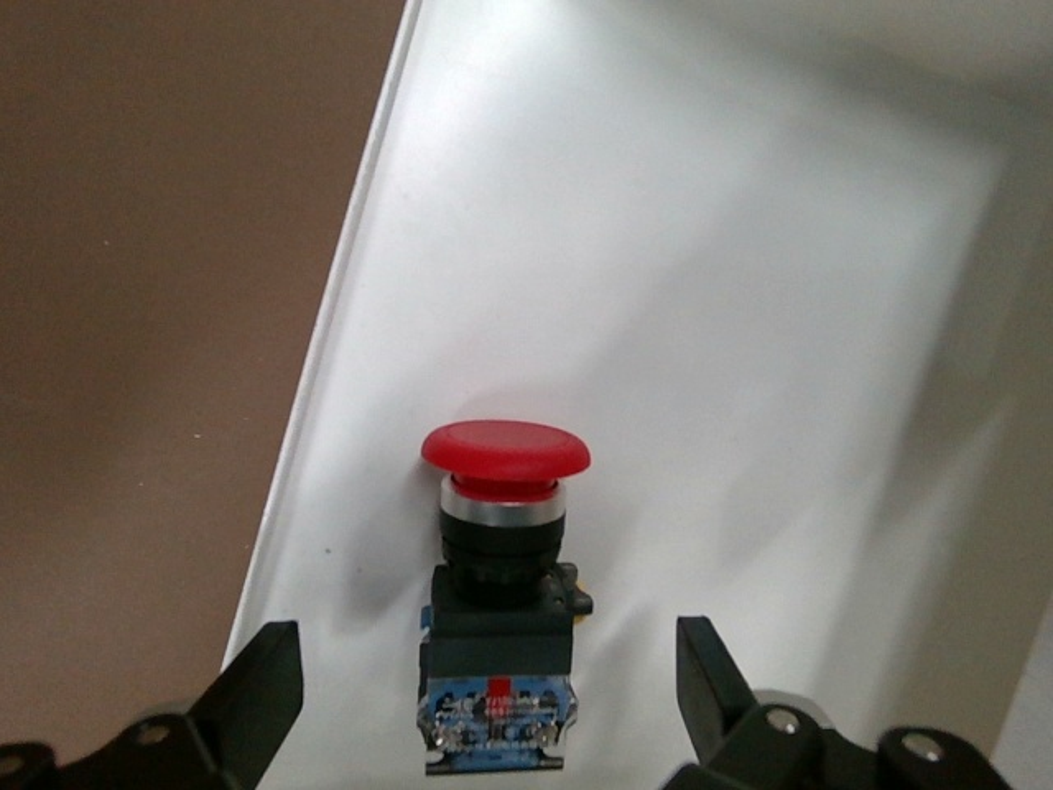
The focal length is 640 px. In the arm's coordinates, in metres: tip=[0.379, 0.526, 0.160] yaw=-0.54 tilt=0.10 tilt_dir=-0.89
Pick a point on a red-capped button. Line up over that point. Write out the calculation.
Red-capped button: pixel (499, 601)
Going straight down, the gripper lands at: (488, 629)
Gap right in the image ≈ 0.003 m
Gap up in the image ≈ 0.019 m
Image right, in the arm's axes = (cos(yaw), sin(yaw)) = (cos(-0.54), sin(-0.54)) = (0.858, -0.514)
Image up, in the arm's axes = (-sin(yaw), cos(yaw)) = (0.514, 0.858)
Move = gap right × image right + gap up × image up = 0.003 × (0.858, -0.514) + 0.019 × (0.514, 0.858) = (0.012, 0.015) m
New position = tip + move = (0.379, 0.526) + (0.012, 0.015) = (0.391, 0.541) m
Length of the move = √(0.012² + 0.015²) = 0.019 m
Lined up before the move (within 0.02 m)? 0.019 < 0.02, so yes
